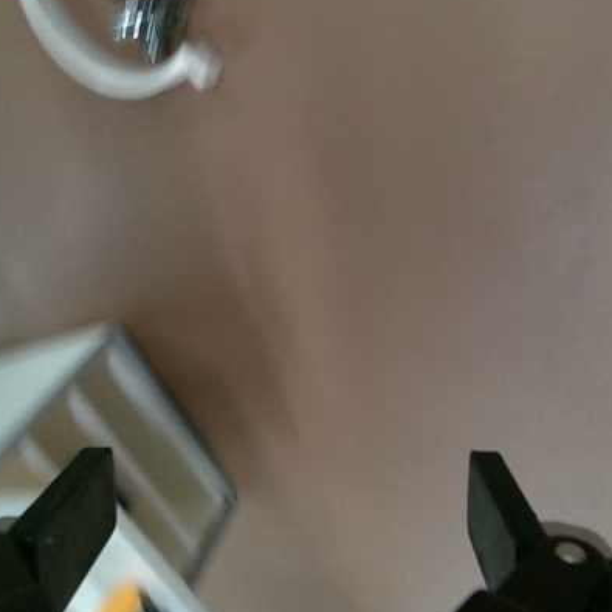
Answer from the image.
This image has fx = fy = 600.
how far from the white curved clip at x=101, y=72 are the gripper tips right now
Answer in cm.
Answer: 41.0 cm
